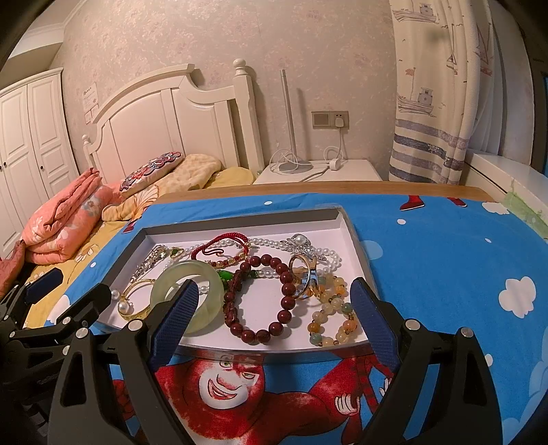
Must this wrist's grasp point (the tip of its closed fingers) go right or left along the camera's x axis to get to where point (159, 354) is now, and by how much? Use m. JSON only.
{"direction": "left", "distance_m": 0.046}

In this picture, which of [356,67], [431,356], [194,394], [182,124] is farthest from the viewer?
[182,124]

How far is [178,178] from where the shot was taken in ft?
2.75

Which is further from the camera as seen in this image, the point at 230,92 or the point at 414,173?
the point at 230,92

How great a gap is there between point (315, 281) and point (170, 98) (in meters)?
1.21

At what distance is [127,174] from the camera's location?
124.5 centimetres

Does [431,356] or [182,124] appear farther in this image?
[182,124]

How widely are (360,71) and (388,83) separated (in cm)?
14.2

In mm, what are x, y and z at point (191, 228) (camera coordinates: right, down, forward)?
(-116, 3, 278)

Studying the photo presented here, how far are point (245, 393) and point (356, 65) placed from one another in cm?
111.2

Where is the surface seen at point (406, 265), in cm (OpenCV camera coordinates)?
(14.0, 4.2, 19.3)

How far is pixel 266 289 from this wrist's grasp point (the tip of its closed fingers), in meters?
0.07

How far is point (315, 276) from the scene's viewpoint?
187mm

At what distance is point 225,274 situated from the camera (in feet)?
0.68

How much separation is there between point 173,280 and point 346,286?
0.17 metres

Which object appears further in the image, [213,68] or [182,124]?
[182,124]

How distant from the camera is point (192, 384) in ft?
0.40

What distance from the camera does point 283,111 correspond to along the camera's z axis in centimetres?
91.0

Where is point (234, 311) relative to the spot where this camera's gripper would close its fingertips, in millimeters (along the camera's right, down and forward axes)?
(-37, 38, 42)

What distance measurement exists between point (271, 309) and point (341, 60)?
3.391 ft

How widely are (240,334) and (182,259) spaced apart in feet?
0.47

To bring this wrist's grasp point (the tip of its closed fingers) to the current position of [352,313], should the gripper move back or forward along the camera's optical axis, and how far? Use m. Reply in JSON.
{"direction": "forward", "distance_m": 0.020}

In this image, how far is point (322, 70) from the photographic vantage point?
758 mm

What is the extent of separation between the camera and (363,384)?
10.8 cm

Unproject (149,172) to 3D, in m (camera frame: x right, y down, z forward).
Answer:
(-0.562, -0.240, 0.802)

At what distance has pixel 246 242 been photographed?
241mm

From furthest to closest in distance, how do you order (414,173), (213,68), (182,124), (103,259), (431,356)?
1. (182,124)
2. (213,68)
3. (414,173)
4. (103,259)
5. (431,356)
